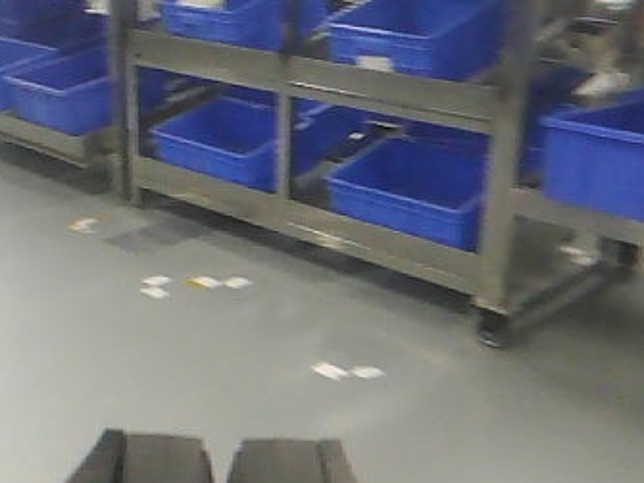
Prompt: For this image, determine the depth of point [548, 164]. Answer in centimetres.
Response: 207.5 centimetres.

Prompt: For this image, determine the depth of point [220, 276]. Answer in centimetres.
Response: 255.0 centimetres.

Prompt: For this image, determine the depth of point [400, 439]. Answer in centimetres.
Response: 183.0 centimetres.

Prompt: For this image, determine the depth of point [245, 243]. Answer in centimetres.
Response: 277.8 centimetres.

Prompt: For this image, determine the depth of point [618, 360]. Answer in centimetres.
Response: 219.3 centimetres.

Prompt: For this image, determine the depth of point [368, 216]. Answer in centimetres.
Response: 248.1 centimetres.

